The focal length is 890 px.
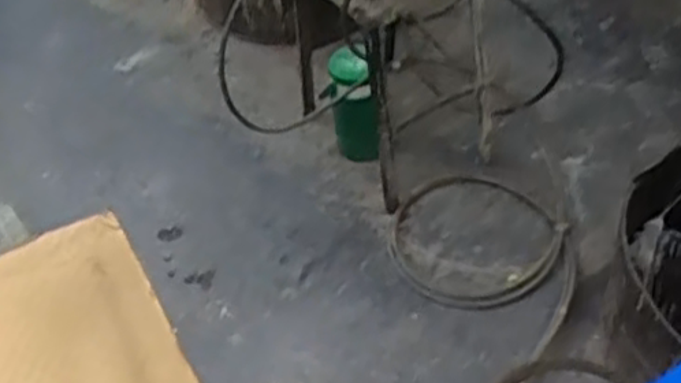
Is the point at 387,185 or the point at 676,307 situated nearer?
the point at 676,307

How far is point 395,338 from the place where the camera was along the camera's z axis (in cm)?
165.1

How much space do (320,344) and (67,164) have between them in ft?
2.661

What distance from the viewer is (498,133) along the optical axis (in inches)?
71.43

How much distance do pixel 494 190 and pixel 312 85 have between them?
0.436 metres

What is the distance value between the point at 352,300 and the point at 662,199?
0.627 meters

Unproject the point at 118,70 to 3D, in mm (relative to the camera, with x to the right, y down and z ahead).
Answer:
(-519, -283, 2103)

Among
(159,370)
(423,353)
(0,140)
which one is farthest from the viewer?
(0,140)

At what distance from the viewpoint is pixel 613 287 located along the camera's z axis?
4.777ft

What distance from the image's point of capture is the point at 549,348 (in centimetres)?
157.5

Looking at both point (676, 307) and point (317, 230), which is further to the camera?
point (317, 230)

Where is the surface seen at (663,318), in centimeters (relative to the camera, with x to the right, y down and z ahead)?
(49.9, 19.5, 134.2)

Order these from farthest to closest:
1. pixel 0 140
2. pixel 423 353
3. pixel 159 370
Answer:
pixel 0 140 → pixel 423 353 → pixel 159 370

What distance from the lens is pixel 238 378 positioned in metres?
1.674

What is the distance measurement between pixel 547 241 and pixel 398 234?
0.294 m

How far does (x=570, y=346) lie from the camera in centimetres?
154.9

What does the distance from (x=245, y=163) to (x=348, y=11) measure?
17.99 inches

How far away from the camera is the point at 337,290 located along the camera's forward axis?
1768mm

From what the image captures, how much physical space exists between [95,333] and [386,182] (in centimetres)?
74.1

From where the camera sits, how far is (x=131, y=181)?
6.406 feet

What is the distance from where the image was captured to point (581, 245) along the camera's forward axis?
173.3 centimetres

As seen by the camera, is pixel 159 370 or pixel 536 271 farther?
pixel 536 271

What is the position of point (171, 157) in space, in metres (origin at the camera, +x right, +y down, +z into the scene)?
(-0.351, -0.070, 1.865)
